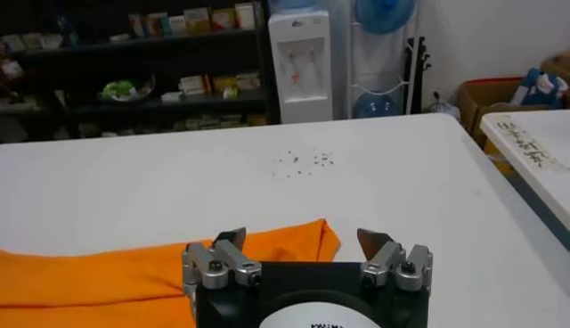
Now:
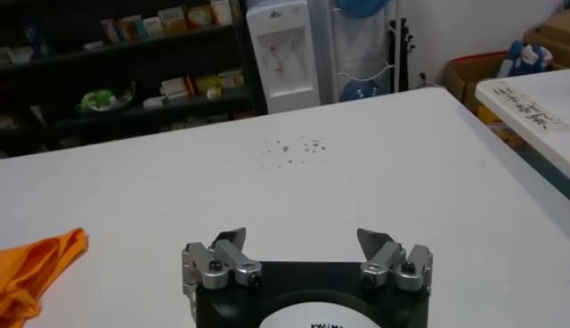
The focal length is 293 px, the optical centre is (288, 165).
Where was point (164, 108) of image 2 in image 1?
[181, 103]
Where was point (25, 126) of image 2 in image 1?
[47, 109]
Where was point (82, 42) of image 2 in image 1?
[109, 34]
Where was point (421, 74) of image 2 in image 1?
[435, 93]
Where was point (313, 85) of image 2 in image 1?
[327, 95]
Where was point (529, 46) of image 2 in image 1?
[545, 75]
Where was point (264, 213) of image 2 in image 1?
[271, 219]
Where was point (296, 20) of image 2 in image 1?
[316, 30]
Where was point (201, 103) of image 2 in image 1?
[217, 102]
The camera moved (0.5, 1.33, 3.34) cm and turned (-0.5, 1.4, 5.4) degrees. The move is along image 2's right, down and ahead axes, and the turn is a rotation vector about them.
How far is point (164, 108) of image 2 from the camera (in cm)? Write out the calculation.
In image 1: (181, 103)
Lens distortion: small
Corrected for the turn = (181, 103) rotated by (0.5, -1.4, -5.4) degrees = (167, 111)
Disparity in x = 167 - 164 = 3 px, too small to triangulate
Depth ≈ 176.2 cm
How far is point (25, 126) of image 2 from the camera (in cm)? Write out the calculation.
In image 1: (47, 109)
Lens distortion: small
Corrected for the turn = (47, 109) rotated by (0.5, -1.4, -5.4) degrees = (30, 129)
Disparity in x = 30 - 25 = 5 px, too small to triangulate
Depth ≈ 194.0 cm
